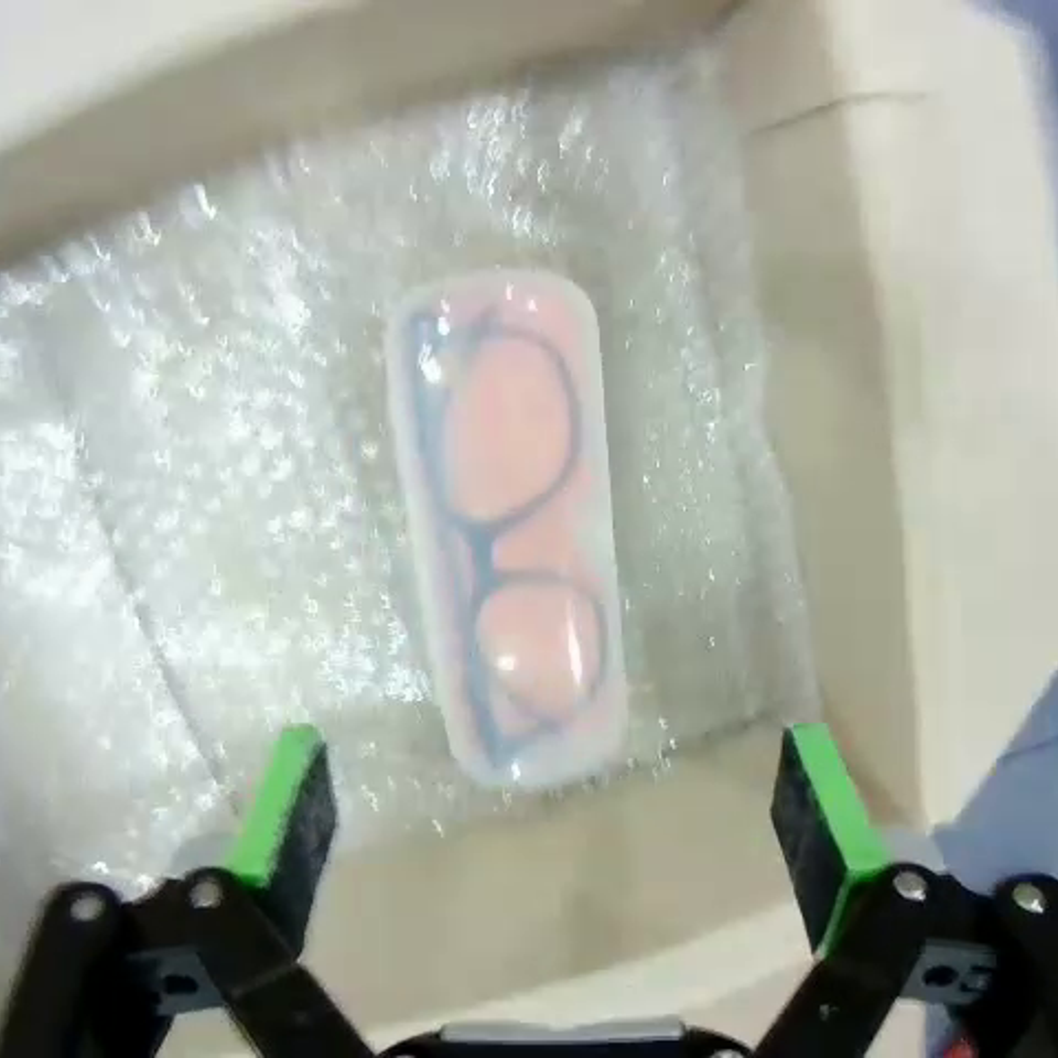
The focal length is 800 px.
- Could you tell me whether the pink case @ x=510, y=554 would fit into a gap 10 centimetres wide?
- yes
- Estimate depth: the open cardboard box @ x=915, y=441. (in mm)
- 183 millimetres
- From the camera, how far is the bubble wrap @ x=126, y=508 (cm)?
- 22.1 centimetres
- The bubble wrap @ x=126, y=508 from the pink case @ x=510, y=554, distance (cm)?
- 12.5 centimetres
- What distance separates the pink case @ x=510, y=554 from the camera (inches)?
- 9.2 inches
